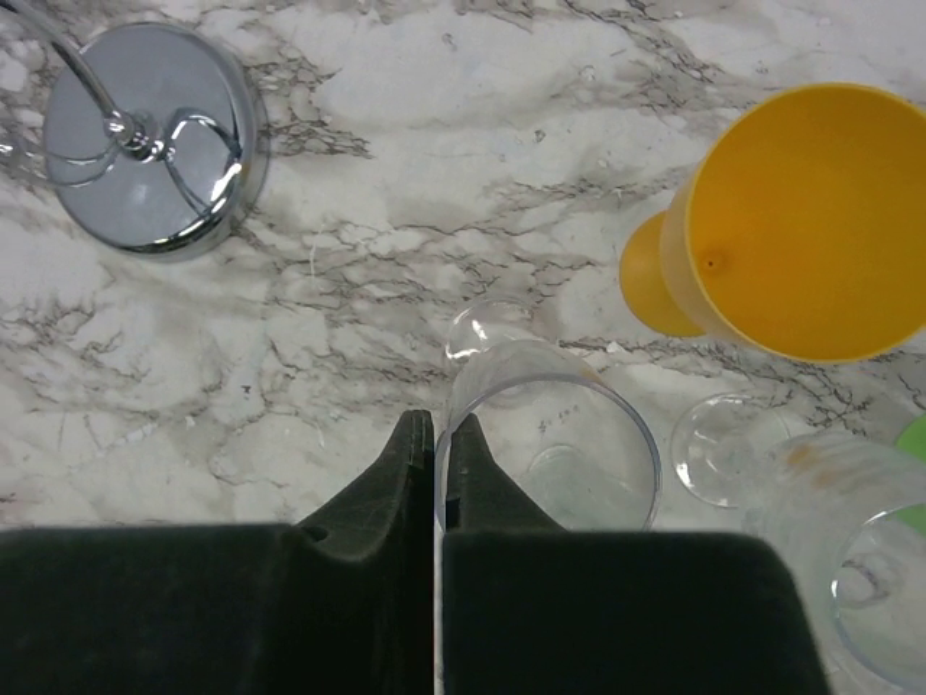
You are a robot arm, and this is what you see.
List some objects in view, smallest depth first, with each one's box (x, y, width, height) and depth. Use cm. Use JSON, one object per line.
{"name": "yellow plastic goblet", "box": [619, 84, 307, 278], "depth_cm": 22.2}
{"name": "round chrome metal stand", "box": [43, 23, 225, 235], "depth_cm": 34.7}

